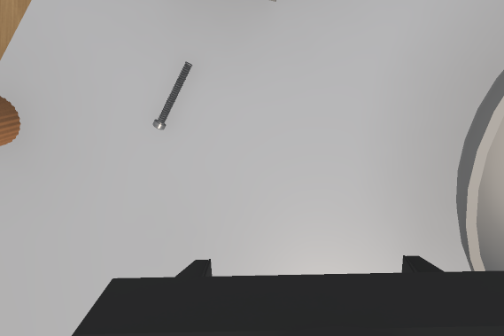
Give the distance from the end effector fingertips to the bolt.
About 8.3 cm straight-line.
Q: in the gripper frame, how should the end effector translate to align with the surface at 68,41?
Approximately 8.8 cm left and 8.4 cm up.
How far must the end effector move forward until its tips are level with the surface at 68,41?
About 1.8 cm along the axis.
